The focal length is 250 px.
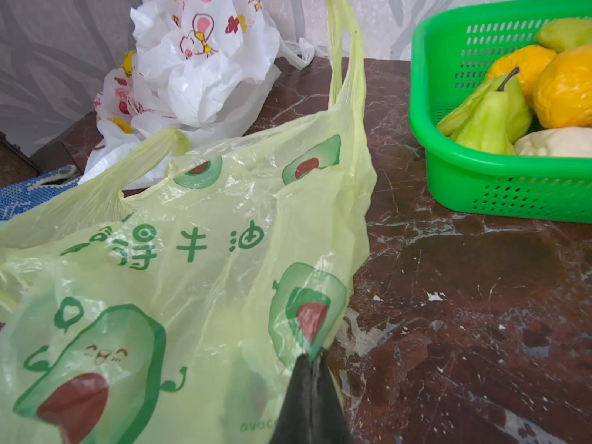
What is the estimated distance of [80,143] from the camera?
0.48m

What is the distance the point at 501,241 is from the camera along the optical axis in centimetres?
23.2

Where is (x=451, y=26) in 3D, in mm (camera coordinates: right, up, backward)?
(198, 231, -307)

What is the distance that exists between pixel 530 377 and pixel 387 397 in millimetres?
105

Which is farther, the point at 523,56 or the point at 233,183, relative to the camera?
the point at 523,56

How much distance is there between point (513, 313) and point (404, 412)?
119 millimetres

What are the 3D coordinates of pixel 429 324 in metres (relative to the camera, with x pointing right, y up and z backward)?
(0.114, -0.081, -0.206)

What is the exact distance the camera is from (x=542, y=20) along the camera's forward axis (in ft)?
0.92

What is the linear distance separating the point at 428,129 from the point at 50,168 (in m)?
0.58

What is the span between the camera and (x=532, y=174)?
163 mm

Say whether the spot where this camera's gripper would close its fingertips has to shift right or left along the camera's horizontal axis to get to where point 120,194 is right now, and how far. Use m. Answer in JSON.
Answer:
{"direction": "left", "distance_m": 0.170}

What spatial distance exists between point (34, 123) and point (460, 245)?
78.7cm

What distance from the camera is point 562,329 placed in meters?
0.18

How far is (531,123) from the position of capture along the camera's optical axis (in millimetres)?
251

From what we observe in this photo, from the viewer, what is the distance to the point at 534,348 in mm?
182

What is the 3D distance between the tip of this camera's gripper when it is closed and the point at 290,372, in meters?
0.01

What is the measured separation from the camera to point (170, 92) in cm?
31.0

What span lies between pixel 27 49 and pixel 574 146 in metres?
0.84

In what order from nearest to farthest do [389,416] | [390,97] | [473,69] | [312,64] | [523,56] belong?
1. [389,416]
2. [523,56]
3. [473,69]
4. [390,97]
5. [312,64]

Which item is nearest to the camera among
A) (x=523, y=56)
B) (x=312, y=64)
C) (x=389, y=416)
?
(x=389, y=416)

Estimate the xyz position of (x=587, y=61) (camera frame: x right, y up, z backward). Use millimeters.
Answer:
(242, 123, -194)

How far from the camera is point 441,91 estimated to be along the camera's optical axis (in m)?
0.35

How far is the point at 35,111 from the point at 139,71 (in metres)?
0.40

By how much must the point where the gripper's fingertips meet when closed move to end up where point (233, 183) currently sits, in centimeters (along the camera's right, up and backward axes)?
(-5.8, 8.2, -12.2)

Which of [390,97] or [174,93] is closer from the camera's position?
[174,93]

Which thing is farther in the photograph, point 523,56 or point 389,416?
point 523,56

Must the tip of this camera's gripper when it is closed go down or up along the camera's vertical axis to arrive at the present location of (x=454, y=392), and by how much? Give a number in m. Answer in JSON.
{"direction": "down", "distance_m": 0.067}
